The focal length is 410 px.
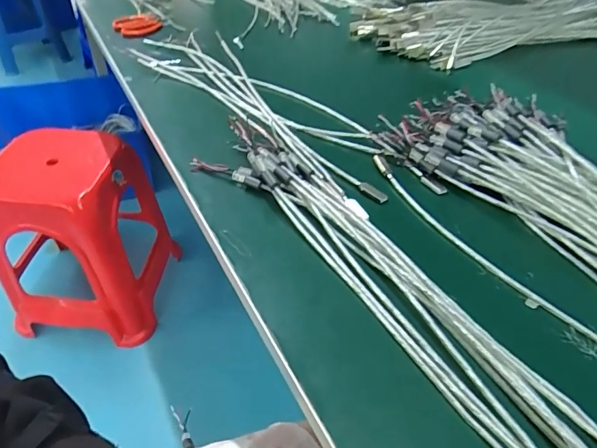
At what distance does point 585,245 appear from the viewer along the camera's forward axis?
0.376 meters

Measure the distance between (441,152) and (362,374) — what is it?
0.268 metres

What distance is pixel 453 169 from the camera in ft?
1.477

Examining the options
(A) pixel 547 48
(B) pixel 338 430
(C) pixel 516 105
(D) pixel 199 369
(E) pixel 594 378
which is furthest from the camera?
(D) pixel 199 369

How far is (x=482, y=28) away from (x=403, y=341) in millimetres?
631

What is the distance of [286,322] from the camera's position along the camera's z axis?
0.326 m

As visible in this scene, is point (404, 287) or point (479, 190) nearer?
point (404, 287)

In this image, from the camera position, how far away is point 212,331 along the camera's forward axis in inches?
55.53

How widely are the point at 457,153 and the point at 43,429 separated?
433 millimetres

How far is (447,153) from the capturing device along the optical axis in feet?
1.496

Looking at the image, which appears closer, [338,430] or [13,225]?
[338,430]

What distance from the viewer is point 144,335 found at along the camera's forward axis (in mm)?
1164

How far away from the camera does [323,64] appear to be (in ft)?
2.864

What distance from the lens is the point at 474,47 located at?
0.705 metres

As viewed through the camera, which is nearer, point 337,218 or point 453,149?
point 337,218

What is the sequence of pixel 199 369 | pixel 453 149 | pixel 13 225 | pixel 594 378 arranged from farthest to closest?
pixel 199 369
pixel 13 225
pixel 453 149
pixel 594 378

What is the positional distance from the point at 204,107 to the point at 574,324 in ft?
1.645

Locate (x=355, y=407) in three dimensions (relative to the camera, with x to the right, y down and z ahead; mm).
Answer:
(39, 125, 287)

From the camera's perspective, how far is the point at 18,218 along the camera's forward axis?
0.898 metres

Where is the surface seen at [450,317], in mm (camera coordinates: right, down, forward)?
(114, 70, 320)

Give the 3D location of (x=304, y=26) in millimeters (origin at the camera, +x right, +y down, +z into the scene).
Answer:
(11, -399, 844)

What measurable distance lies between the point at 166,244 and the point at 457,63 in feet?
3.500

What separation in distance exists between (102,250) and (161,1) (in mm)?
593
